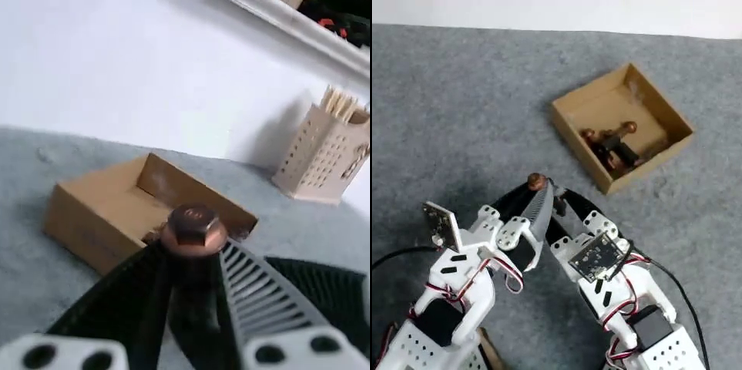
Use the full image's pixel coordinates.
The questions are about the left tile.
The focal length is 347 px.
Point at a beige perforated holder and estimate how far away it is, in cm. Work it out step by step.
Position in the image: (329, 154)
Edges: (295, 198), (357, 105)
Apparent span = √((357 - 295)² + (198 - 105)²) = 112 px
Real span ≈ 19.6 cm
Depth = focal length · real span / apparent span = 347 · 19.6 / 112 = 60.7 cm
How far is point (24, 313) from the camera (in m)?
0.233
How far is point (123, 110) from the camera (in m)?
0.498
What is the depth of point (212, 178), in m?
0.547
